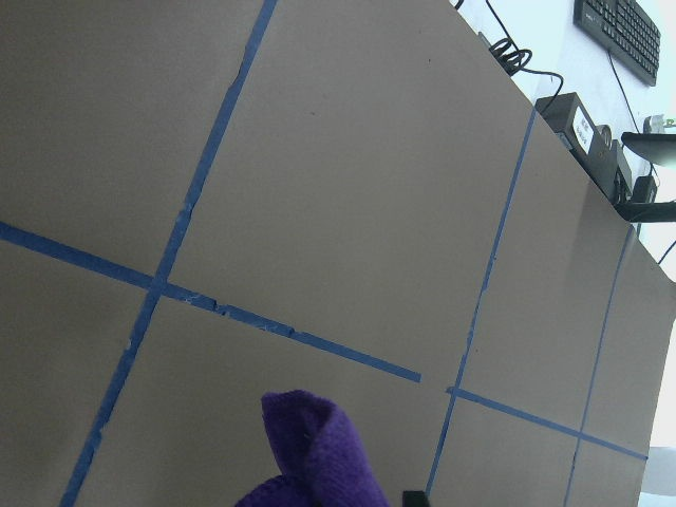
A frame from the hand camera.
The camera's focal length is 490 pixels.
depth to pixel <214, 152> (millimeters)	374
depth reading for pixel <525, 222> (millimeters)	683
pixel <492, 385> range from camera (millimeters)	655
